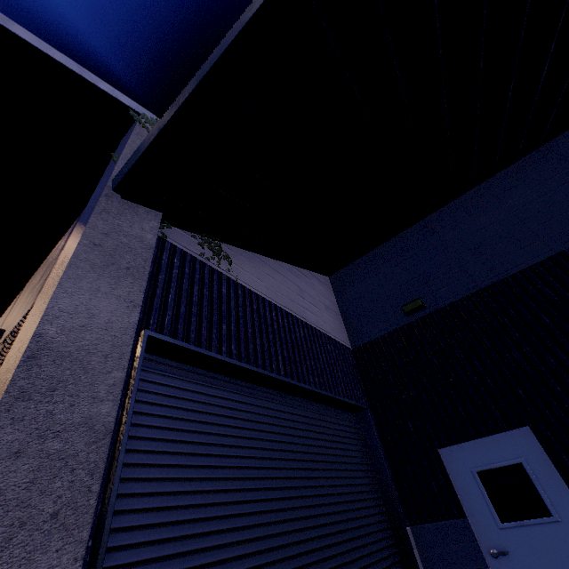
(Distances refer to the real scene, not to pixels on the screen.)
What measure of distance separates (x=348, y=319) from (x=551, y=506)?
4775 millimetres

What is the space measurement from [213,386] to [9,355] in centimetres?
194

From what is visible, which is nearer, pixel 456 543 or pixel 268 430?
pixel 268 430

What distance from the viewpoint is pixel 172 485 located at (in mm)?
2568

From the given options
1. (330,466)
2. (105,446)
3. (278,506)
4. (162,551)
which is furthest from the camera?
(330,466)

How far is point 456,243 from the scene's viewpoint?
22.2ft

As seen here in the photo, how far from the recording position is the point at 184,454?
2799 mm

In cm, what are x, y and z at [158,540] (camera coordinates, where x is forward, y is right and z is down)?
(229, -101, 206)

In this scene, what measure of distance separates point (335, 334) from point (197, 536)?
497 centimetres

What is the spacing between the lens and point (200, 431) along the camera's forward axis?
306 cm

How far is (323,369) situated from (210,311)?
2.75 meters

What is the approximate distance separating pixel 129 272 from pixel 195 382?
1.44 metres

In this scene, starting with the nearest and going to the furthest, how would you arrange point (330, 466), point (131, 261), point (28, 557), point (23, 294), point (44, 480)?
1. point (28, 557)
2. point (44, 480)
3. point (131, 261)
4. point (330, 466)
5. point (23, 294)

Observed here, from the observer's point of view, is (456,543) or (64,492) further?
(456,543)

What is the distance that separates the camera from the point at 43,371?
6.41ft

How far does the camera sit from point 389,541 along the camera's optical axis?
4691mm

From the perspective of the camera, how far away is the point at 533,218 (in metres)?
5.93

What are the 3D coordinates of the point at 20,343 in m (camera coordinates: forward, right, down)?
(2.22, -2.06, 0.46)

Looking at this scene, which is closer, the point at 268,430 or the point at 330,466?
the point at 268,430

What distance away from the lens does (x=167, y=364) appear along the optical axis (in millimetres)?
3227

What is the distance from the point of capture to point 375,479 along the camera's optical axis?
17.5 ft

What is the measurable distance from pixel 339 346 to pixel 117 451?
207 inches

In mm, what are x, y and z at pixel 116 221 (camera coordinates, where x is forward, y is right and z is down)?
(3137, -1848, -691)
